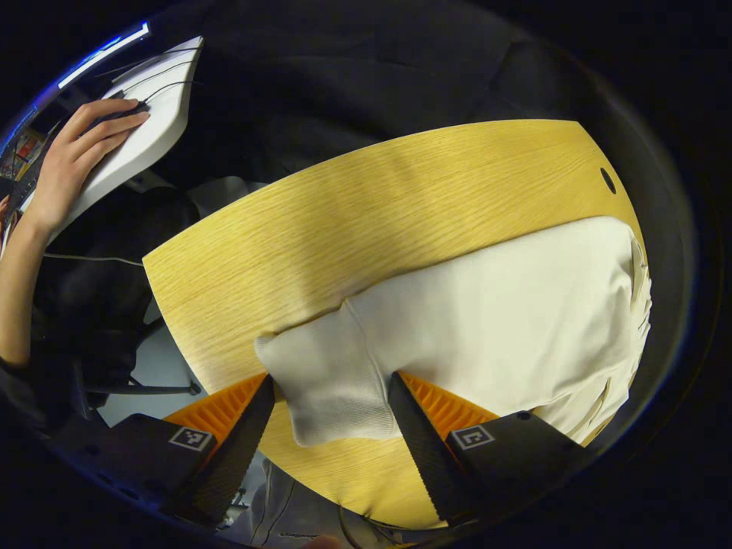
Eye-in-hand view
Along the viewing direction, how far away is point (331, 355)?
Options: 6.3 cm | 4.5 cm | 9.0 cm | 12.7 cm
12.7 cm
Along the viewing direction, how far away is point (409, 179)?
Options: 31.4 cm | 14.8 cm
14.8 cm
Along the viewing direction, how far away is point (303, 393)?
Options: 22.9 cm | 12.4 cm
12.4 cm
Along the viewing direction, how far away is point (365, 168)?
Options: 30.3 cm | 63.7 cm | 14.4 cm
14.4 cm
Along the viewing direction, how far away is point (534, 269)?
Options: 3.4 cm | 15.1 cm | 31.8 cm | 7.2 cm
15.1 cm
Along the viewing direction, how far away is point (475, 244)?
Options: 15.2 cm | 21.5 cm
15.2 cm
